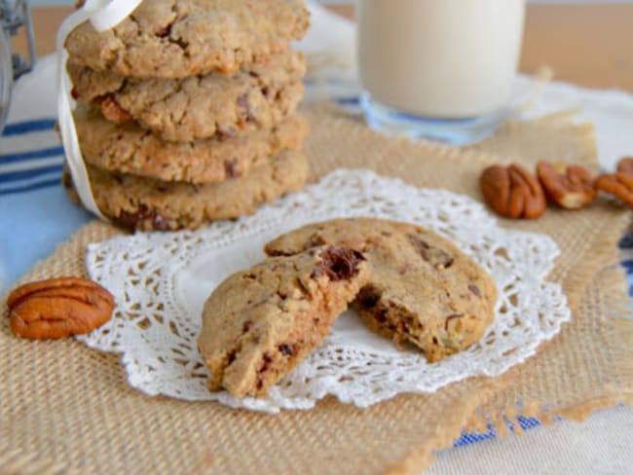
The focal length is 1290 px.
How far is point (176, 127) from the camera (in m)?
0.419
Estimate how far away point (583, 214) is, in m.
0.478
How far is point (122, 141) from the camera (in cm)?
42.7
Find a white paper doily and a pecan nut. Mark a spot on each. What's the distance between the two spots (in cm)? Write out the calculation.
White paper doily: at (351, 349), depth ~ 38.4 cm
Pecan nut: at (58, 308), depth ~ 38.9 cm
Difference in the image plane ~ 8.9 cm
Depth difference = 38.9 - 38.4 = 0.5 cm
Straight-line distance = sqrt(difference in the image plane**2 + depth difference**2) = sqrt(8.9**2 + 0.5**2) = 8.9 cm
